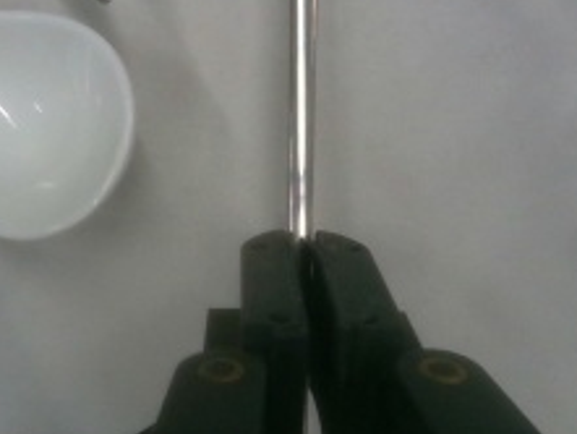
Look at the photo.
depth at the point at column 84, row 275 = 5 in
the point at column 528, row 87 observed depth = 5 in
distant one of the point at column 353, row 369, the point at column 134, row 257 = the point at column 134, row 257
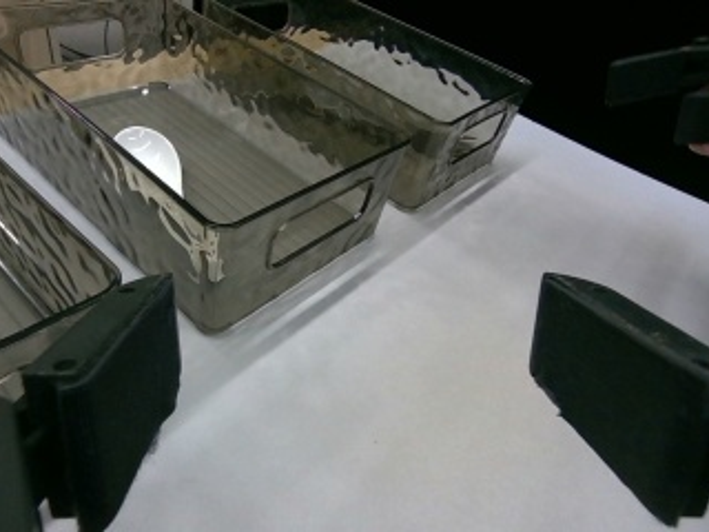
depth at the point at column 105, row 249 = 11 in
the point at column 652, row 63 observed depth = 12 in
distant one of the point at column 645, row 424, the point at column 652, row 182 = the point at column 652, row 182
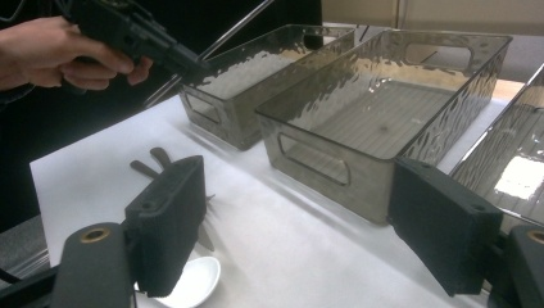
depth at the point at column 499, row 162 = 10 in
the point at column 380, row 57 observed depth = 16 in
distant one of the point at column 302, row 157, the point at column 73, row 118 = the point at column 73, row 118
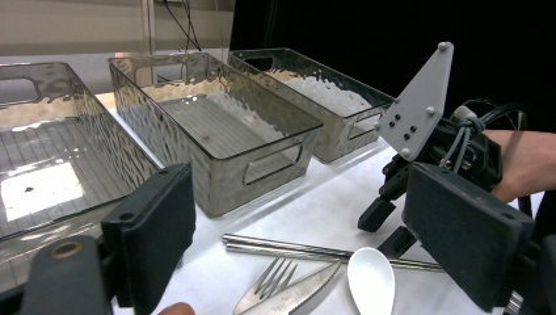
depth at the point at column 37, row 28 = 44 in
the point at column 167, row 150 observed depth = 12 in
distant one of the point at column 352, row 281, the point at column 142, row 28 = the point at column 142, row 28
